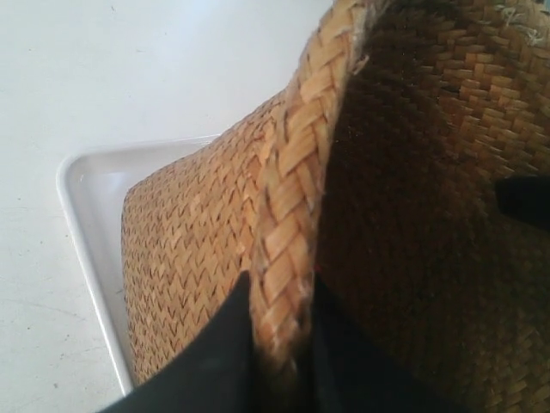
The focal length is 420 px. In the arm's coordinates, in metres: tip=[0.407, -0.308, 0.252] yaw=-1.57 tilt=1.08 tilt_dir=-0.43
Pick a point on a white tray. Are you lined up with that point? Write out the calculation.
White tray: pixel (96, 178)
Where the gripper would land if lowered vertically: (51, 391)
Offset right in the image ≈ -0.010 m (measured parallel to the ground, though from here the point appears right of the landing spot)
Offset up in the image ≈ 0.156 m
Image right, in the arm's axes = (cos(yaw), sin(yaw)) = (cos(-1.57), sin(-1.57)) = (0.001, -1.000)
Image up, in the arm's axes = (-sin(yaw), cos(yaw)) = (1.000, 0.001)
Move = offset right · image right + offset up · image up = -0.010 · (0.001, -1.000) + 0.156 · (1.000, 0.001) = (0.156, 0.010) m
Goal = tip + move = (0.407, -0.308) + (0.156, 0.010) = (0.563, -0.298) m
Length of the move = √(0.156² + 0.010²) = 0.156 m
Lined up (within 0.02 m)? 0.156 ≥ 0.02, so no
